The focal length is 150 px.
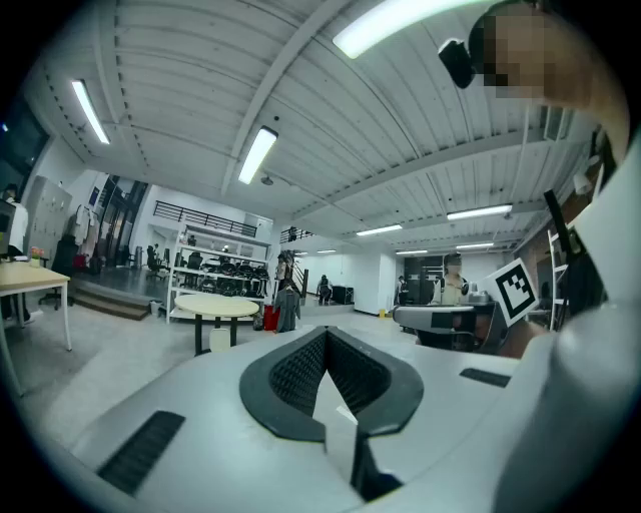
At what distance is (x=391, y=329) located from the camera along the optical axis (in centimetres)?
358.3

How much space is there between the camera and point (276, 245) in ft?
11.771

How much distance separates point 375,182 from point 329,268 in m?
5.043

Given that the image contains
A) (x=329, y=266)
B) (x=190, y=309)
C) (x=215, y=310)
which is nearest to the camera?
(x=190, y=309)

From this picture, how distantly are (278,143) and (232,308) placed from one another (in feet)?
7.020

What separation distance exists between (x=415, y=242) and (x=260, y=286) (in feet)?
17.195

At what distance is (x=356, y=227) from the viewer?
178.08 inches

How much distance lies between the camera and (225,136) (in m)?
1.523

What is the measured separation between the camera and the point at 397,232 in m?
4.507

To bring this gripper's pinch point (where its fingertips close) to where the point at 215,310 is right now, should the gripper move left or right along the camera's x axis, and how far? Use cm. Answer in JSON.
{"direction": "left", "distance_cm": 106.0}

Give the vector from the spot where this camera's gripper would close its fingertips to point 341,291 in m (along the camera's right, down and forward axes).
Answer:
(0.705, 1.373, 5.727)

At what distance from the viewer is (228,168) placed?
195.2 centimetres

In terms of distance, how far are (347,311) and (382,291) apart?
152.2cm

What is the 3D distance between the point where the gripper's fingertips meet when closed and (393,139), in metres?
2.128

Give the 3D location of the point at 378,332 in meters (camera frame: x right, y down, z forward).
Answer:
(1.356, 1.904, 3.366)

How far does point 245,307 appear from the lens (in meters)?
1.629

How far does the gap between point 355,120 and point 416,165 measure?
0.989m

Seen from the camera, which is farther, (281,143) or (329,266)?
(329,266)

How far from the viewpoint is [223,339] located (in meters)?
1.157

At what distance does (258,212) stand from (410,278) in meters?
6.373

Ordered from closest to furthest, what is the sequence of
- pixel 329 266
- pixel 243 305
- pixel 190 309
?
pixel 190 309 → pixel 243 305 → pixel 329 266

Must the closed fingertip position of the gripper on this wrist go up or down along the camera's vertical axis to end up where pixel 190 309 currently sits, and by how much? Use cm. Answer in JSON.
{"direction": "down", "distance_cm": 44.0}

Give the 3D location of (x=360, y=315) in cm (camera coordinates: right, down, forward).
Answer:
(133.3, 216.7, 514.1)

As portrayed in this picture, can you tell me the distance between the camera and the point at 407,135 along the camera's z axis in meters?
1.330

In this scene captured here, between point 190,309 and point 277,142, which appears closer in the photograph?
point 190,309

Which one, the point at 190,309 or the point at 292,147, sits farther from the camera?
the point at 292,147

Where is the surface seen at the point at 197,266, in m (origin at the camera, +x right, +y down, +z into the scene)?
(-4.117, 0.365, 4.140)
